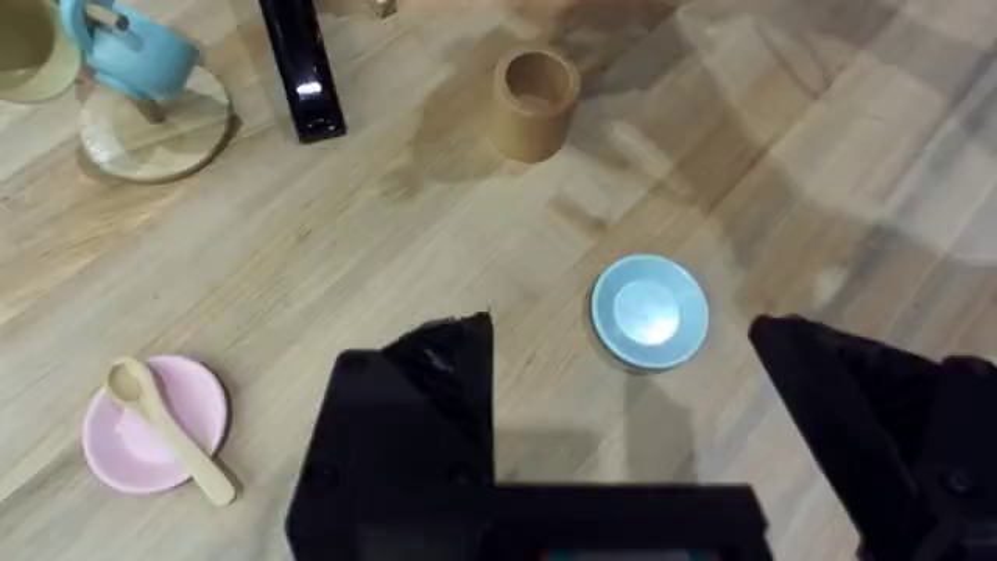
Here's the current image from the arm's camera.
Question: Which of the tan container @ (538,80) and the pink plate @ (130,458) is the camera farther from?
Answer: The tan container

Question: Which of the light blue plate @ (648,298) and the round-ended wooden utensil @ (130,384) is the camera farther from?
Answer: The light blue plate

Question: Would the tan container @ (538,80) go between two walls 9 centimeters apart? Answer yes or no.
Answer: Yes

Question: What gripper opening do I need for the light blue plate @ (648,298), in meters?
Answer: 0.080 meters

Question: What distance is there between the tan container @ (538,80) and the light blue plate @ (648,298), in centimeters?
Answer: 17.3 centimeters

